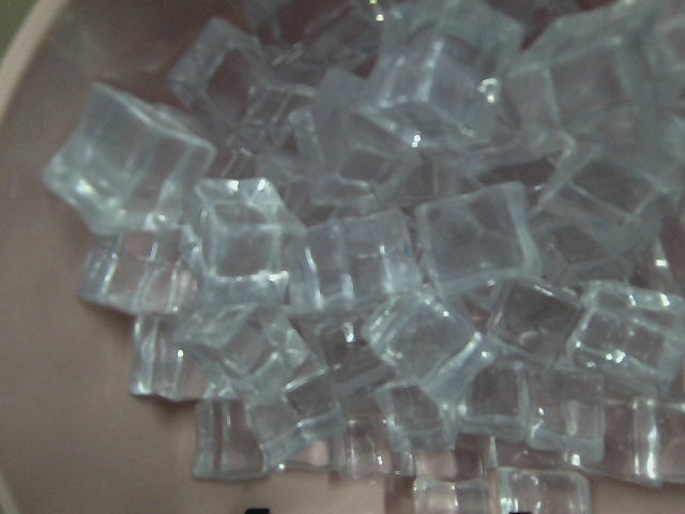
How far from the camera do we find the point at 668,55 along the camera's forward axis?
0.109 metres

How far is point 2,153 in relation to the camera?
0.092m

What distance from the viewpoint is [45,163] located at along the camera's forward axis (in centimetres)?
10.3

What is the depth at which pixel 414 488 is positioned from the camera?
16.6cm

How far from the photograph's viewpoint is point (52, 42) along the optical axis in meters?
0.090

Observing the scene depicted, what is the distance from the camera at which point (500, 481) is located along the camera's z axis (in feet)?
0.535

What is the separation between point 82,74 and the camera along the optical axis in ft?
0.327

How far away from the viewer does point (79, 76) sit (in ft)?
0.326

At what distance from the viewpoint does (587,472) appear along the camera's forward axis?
0.534ft
